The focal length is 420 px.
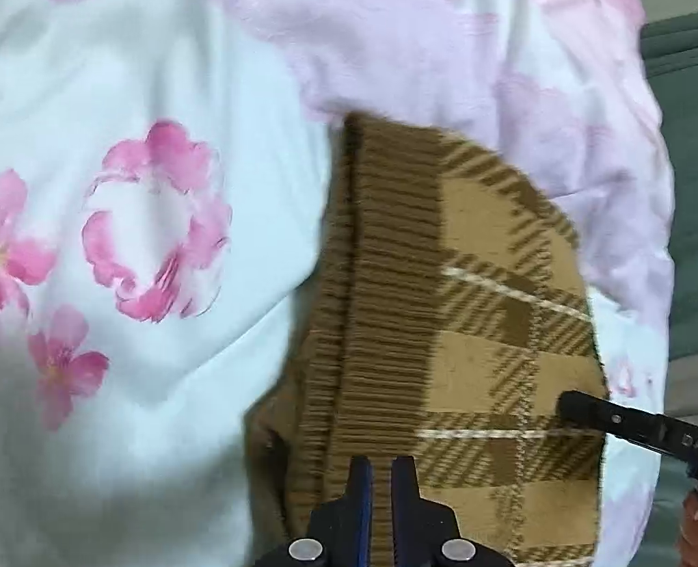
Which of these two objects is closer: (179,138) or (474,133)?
(179,138)

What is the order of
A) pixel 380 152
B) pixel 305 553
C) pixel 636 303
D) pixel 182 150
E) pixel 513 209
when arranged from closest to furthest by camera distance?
pixel 305 553, pixel 182 150, pixel 380 152, pixel 513 209, pixel 636 303

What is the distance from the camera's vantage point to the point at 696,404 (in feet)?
3.440

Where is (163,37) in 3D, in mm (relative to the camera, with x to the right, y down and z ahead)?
(-77, -106, 141)

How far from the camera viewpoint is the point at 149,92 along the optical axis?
0.468 ft

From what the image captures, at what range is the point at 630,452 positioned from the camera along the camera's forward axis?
1.611 ft

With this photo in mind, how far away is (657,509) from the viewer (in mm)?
1066

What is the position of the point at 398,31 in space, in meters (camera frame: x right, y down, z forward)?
(0.023, -0.141, 0.201)

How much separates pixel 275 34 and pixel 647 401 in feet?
2.388

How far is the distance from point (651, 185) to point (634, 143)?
6.8 cm

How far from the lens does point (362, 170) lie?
18.1 centimetres

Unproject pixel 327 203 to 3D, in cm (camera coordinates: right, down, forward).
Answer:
(-1.0, -3.6, 18.5)

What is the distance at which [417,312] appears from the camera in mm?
183

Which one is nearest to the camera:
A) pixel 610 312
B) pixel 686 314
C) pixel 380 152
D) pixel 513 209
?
pixel 380 152

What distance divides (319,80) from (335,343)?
4.84 inches

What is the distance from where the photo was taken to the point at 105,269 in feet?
0.453

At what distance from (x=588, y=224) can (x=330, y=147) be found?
0.819 feet

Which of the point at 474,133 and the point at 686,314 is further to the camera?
the point at 686,314

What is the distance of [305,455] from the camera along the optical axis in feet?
0.498

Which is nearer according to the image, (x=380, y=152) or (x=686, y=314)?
(x=380, y=152)

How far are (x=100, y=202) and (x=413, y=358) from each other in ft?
0.472

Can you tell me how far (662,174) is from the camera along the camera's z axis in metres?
0.479

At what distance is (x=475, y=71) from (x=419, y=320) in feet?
0.561
